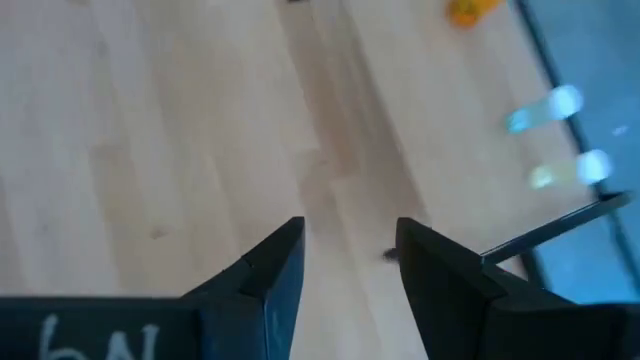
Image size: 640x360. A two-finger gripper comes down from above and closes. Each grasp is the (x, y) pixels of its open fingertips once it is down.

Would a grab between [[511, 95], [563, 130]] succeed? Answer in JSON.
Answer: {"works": true}

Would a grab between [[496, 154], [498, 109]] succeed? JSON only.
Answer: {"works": false, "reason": "misses"}

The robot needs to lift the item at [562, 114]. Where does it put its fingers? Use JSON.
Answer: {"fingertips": [[527, 89], [548, 134]]}

